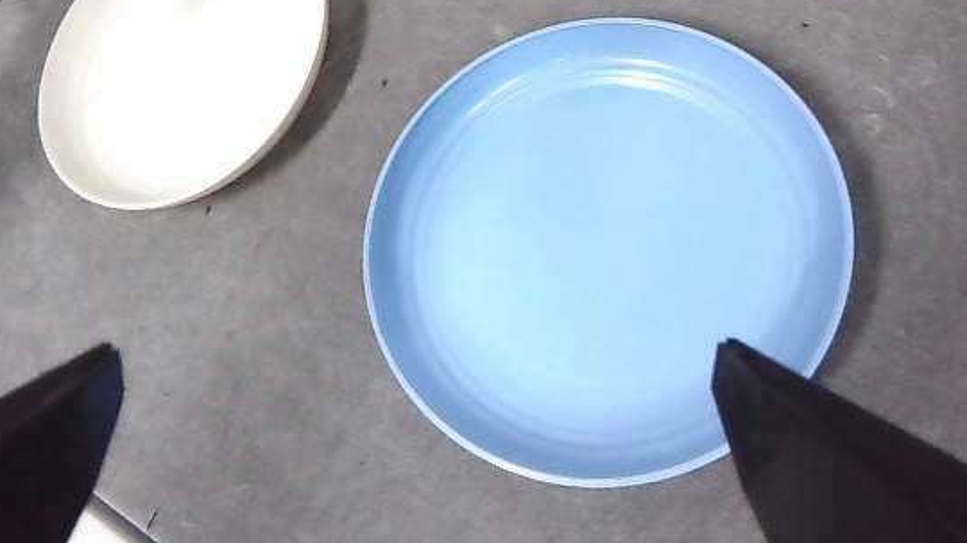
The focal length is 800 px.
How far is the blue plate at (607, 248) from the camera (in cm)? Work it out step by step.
Physical size ≈ 19.8 cm
Edges: (424, 413), (789, 84)
Apparent size = √((789 - 424)² + (413 - 84)²) = 491 px
Depth = focal length × physical size / apparent size = 800 × 19.8 / 491 = 32.3 cm
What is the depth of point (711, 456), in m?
0.29
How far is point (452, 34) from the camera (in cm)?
42.7
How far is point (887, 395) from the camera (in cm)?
29.5
